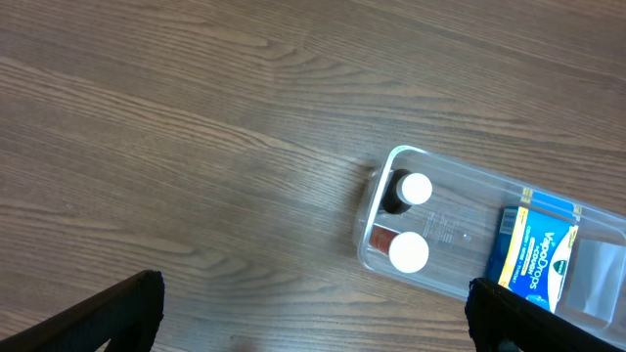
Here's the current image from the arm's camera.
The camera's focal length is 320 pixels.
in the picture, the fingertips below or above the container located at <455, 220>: Below
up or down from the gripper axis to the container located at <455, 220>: Down
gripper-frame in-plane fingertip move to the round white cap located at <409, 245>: Right by 8.2 cm; down by 10.1 cm
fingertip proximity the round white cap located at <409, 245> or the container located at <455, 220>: The round white cap
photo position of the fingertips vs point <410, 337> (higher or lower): Higher
